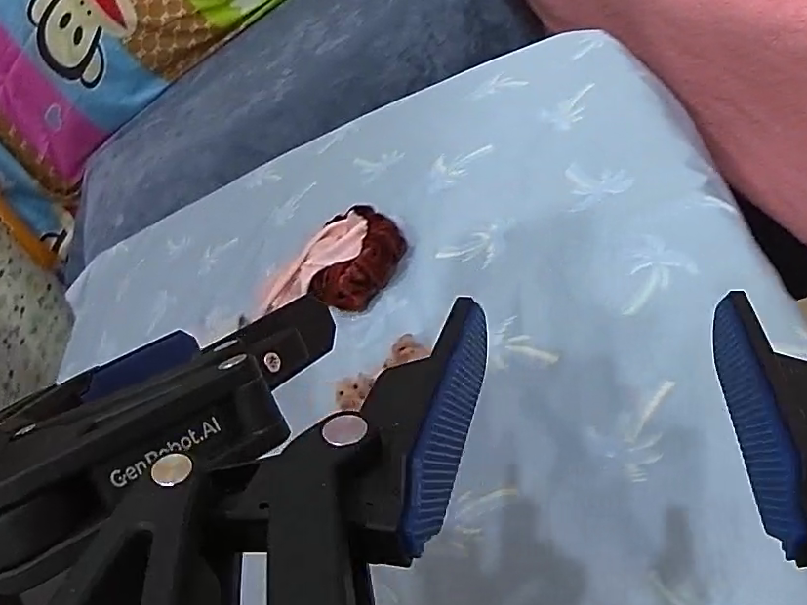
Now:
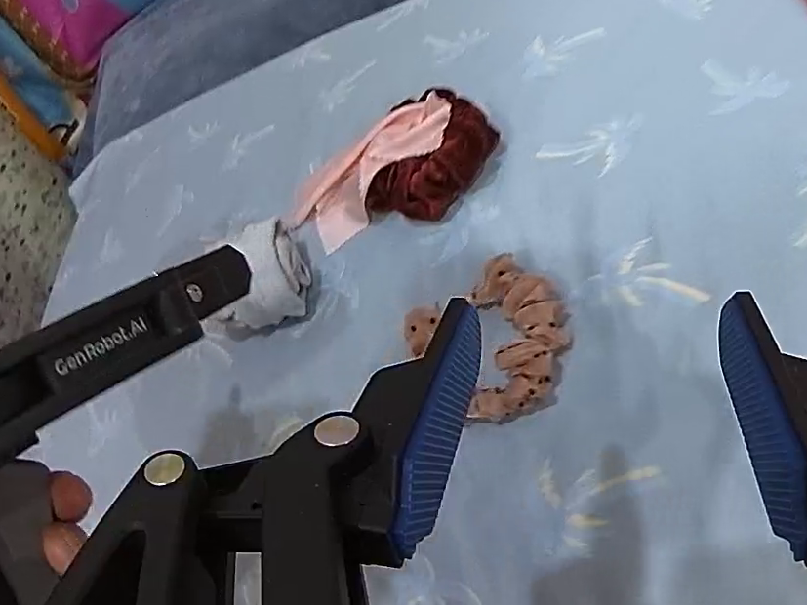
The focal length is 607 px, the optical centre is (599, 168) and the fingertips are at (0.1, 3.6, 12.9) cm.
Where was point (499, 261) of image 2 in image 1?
[402, 340]
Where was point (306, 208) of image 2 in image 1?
[264, 305]
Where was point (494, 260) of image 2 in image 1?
[399, 339]
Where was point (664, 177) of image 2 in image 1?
[529, 266]
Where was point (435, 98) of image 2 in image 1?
[355, 214]
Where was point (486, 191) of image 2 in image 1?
[398, 286]
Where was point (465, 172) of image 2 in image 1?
[379, 272]
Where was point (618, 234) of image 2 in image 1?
[493, 314]
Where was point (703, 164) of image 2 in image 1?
[559, 254]
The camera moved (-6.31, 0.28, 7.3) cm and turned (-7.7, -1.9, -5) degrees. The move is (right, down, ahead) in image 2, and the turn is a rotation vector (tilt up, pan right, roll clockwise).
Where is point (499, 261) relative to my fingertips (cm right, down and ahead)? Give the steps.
In image 1: (402, 340)
Lens distortion: too large to triangulate
Depth by eye ≈ 26.2 cm
Right of the camera = (x - centre x) * depth / focal length = (499 - 599) * 26.2 / 607 = -4.3 cm
Down from the camera = (y - centre y) * depth / focal length = (261 - 168) * 26.2 / 607 = 4.0 cm
Offset = (right, down, depth) - fingertips = (-4.3, 4.0, 26.2) - (0.1, 3.6, 12.9) = (-4.4, 0.4, 13.3) cm
Between the fingers? no
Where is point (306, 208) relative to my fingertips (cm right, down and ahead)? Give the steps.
In image 1: (264, 305)
Lens distortion: too large to triangulate
Depth by eye ≈ 32.6 cm
Right of the camera ≈ -17.2 cm
Down from the camera ≈ 2.3 cm
Offset = (right, down, depth) - fingertips = (-17.2, 2.3, 32.6) - (0.1, 3.6, 12.9) = (-17.3, -1.3, 19.7) cm
Between the fingers? no
